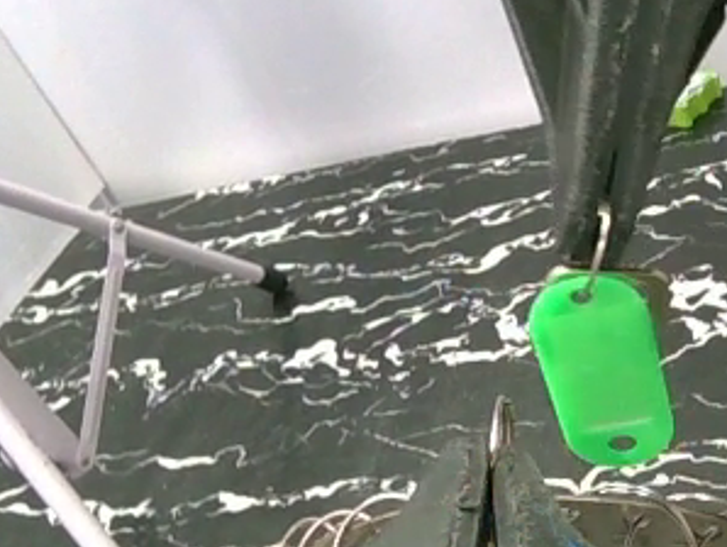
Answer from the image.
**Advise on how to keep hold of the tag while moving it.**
Keep a firm grip on its metal ring.

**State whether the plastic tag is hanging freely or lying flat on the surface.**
The tag is hanging from a metal ring held at the dark gripper's tip.

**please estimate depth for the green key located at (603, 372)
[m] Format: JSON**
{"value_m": 0.174}

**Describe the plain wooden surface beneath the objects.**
The surface isn't plain wood; it is black with a white marble-like pattern.

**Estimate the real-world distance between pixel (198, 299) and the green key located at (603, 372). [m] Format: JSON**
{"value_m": 0.637}

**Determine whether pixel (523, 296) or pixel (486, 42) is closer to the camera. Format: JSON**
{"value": "pixel (523, 296)"}

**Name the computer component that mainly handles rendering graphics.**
The graphics processing unit (GPU).

